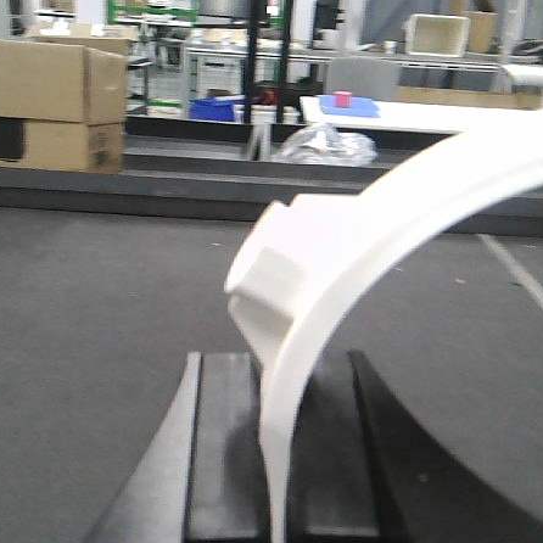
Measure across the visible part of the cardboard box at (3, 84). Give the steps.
Real size ≈ 13.1 cm
Edge pixels: (1, 116), (7, 41)
Size in pixels = √((7 - 1)² + (116 - 41)²) = 75 px
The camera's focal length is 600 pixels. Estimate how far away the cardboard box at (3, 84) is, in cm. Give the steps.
Distance = focal length × real size / size in pixels = 600 × 13.1 / 75 = 104.8 cm
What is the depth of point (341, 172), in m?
1.287
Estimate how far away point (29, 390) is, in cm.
63.0
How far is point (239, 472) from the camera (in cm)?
8.0
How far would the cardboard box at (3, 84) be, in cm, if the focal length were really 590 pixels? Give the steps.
Distance = focal length × real size / size in pixels = 590 × 13.1 / 75 = 103.1 cm
